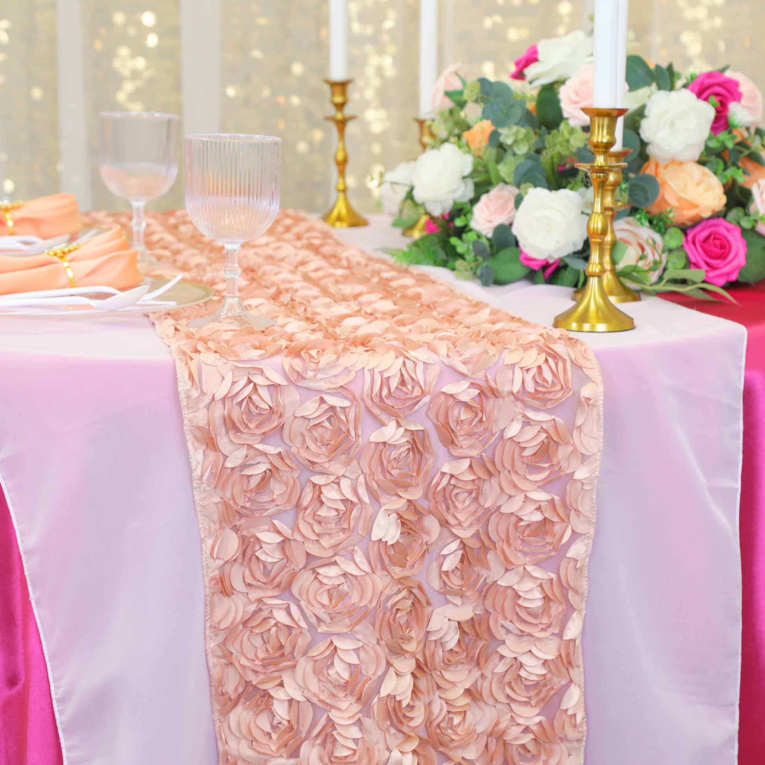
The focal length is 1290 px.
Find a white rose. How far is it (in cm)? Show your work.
Position in the image: (550, 223)
Opposite edges: (521, 248), (580, 197)
Span in the image = sqrt((580 - 521)**2 + (248 - 197)**2) = 78 px
Physical span ~ 7.6 cm
Depth = focal length * physical span / span in the image = 1290 * 7.6 / 78 = 125.7 cm
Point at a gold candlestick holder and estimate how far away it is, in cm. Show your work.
Position in the image: (597, 232)
Opposite edges: (593, 330), (604, 109)
Span in the image = sqrt((604 - 593)**2 + (330 - 109)**2) = 221 px
Physical span ~ 19.1 cm
Depth = focal length * physical span / span in the image = 1290 * 19.1 / 221 = 111.5 cm
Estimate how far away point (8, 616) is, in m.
1.043
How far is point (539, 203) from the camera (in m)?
1.248
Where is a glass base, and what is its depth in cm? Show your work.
Position in the image: (232, 316)
Opposite edges: (189, 321), (275, 322)
Span in the image = sqrt((275 - 189)**2 + (322 - 321)**2) = 86 px
Physical span ~ 7.4 cm
Depth = focal length * physical span / span in the image = 1290 * 7.4 / 86 = 111.0 cm
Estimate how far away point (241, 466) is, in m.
0.993
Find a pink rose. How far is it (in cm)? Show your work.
Position in the image: (716, 249)
Opposite edges: (700, 223), (735, 279)
Span in the image = sqrt((735 - 700)**2 + (279 - 223)**2) = 66 px
Physical span ~ 6.7 cm
Depth = focal length * physical span / span in the image = 1290 * 6.7 / 66 = 131.0 cm
